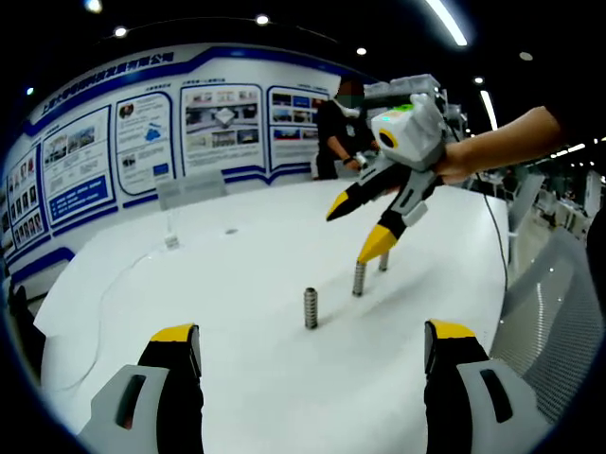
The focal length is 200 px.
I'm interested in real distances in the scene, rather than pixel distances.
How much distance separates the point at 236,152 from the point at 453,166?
224.8cm

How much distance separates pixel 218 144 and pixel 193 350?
7.452 ft

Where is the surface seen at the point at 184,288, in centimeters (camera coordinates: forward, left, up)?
(29.3, 22.0, -10.1)

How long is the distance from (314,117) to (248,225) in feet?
7.967

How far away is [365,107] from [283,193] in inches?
110.60

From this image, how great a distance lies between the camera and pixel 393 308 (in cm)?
24.7

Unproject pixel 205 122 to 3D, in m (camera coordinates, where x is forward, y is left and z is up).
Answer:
(1.710, 1.107, 1.169)

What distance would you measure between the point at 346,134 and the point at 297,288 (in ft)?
4.777

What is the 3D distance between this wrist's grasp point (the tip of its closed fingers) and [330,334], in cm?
12.2

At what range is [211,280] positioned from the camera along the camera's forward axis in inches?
12.66

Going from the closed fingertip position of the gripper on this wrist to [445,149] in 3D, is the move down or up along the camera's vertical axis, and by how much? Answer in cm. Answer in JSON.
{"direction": "up", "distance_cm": 15.9}

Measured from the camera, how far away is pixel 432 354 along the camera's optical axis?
6.9 centimetres

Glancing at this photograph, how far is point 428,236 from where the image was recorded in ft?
1.495

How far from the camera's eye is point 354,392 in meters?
0.141

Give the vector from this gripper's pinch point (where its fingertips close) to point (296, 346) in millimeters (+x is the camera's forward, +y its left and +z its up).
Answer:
(86, 18, -73)

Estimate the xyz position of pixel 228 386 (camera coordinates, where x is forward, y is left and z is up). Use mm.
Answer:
(146, 82, -157)

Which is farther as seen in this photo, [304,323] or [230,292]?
[230,292]

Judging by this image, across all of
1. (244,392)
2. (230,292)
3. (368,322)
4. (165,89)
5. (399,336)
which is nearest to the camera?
(244,392)

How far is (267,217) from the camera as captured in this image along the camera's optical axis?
2.118 ft

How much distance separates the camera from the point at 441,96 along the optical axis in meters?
1.657

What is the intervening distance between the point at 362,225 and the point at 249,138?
202.6cm

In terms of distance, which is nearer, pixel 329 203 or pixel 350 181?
pixel 329 203

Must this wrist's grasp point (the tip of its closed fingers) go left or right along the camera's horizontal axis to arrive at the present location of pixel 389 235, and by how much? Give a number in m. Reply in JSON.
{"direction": "right", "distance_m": 0.080}

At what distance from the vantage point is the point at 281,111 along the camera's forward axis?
7.061 ft

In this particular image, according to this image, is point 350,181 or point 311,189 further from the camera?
point 350,181

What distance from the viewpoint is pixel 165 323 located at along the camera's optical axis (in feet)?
0.700

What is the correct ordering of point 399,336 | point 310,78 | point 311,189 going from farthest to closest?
1. point 310,78
2. point 311,189
3. point 399,336
